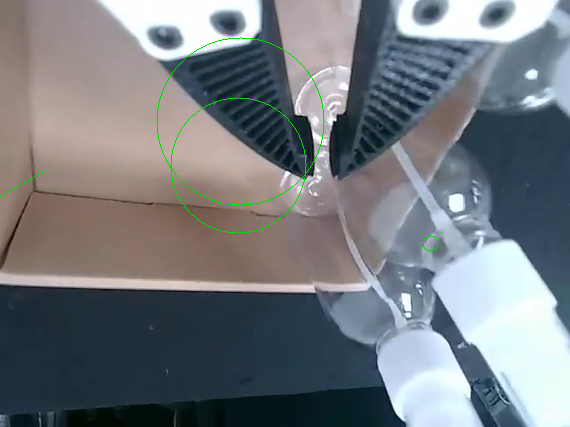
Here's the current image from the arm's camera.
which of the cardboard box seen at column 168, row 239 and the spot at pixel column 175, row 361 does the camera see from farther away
the spot at pixel column 175, row 361

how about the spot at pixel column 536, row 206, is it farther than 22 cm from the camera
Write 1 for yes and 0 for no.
1

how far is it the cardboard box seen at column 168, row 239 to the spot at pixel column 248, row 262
approx. 3.8 cm

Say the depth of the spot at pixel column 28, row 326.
approx. 21.7 cm

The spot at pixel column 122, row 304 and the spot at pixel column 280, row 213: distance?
approx. 10.2 cm

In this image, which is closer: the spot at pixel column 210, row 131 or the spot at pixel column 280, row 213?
the spot at pixel column 210, row 131

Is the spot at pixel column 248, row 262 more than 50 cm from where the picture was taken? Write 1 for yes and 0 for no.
0

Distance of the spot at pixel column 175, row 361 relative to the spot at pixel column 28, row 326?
approx. 9.0 cm

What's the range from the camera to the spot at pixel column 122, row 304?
approx. 22.7 cm

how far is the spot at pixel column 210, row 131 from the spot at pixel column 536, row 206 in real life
approx. 23.0 cm

